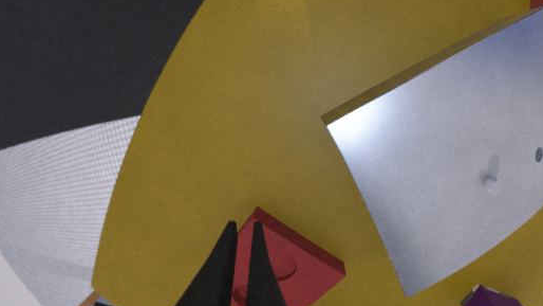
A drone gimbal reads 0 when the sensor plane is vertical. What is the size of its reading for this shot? ~74°
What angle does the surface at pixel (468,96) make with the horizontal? ~0°
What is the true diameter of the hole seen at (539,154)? ~1 centimetre
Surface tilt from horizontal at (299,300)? ~0°
